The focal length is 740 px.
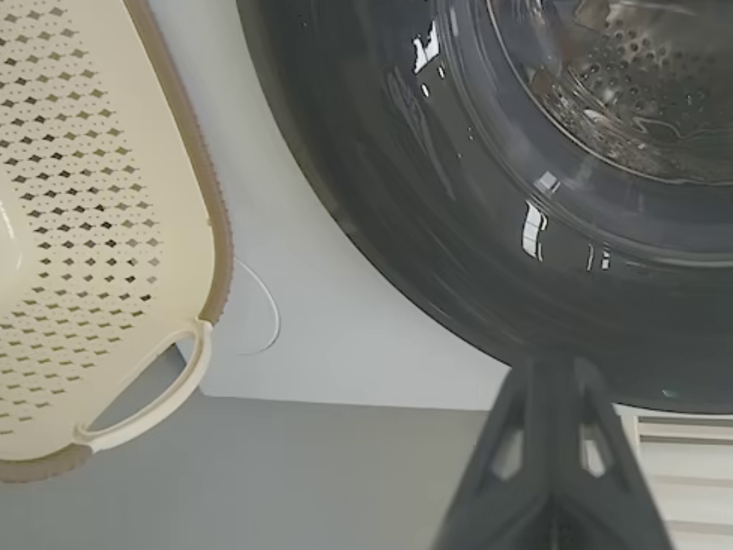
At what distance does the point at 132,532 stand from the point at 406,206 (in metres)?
0.383

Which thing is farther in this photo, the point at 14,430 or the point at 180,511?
the point at 180,511

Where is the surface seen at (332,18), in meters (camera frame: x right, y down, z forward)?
(-0.017, -0.131, 0.388)

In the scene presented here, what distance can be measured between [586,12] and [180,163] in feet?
0.898

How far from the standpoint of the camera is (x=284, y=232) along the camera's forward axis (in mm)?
534

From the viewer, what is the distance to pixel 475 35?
0.429m

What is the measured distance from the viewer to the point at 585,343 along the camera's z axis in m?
0.434

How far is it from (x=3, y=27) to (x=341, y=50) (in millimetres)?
216

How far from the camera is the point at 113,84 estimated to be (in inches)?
19.36

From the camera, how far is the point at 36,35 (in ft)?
1.584

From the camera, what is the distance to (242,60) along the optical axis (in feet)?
1.527

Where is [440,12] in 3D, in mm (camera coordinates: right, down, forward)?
(41, -148, 413)

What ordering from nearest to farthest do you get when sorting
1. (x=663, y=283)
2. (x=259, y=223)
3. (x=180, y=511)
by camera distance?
1. (x=663, y=283)
2. (x=259, y=223)
3. (x=180, y=511)

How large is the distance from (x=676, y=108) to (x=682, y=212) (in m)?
0.065

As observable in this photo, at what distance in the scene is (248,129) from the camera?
49.5 centimetres

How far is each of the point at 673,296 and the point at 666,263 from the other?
0.81 inches

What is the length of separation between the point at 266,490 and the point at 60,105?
46.0 centimetres

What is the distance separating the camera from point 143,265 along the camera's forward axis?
538mm

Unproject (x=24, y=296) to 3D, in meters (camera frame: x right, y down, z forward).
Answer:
(-0.216, 0.013, 0.550)

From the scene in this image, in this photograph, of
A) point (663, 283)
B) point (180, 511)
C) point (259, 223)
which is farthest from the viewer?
point (180, 511)

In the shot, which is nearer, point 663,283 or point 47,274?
point 663,283

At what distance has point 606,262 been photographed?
42.4 centimetres

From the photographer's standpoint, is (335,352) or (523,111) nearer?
(523,111)
